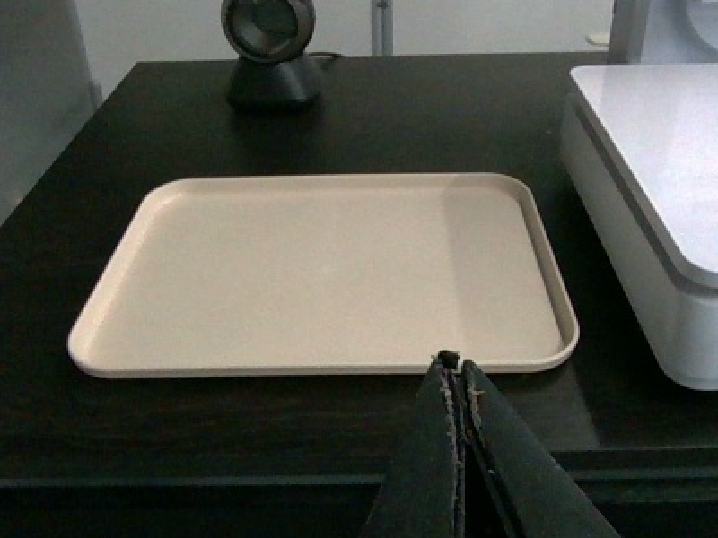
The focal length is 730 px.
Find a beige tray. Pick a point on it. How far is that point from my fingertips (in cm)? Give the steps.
Where the fingertips would meet: at (449, 374), depth ≈ 10.0 cm
Beige tray: at (367, 273), depth ≈ 49.2 cm
Ahead = object depth - fingertip depth = 49.2 - 10.0 = 39.2 cm
Right of the fingertips ≈ -2.2 cm
Down from the fingertips ≈ 1.9 cm
Straight-line distance = sqrt(ahead^2 + right^2 + down^2) = sqrt(39.2^2 + (-2.2)^2 + 1.9^2) = 39.3 cm
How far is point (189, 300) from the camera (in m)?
0.47
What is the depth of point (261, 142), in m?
0.68
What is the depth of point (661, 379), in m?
0.40
